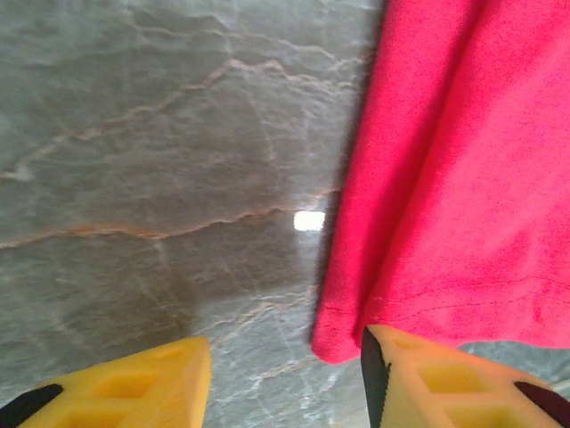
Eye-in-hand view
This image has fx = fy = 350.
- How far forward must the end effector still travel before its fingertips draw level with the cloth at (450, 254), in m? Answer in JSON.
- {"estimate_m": 0.027}
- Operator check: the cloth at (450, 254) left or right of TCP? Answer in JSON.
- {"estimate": "right"}
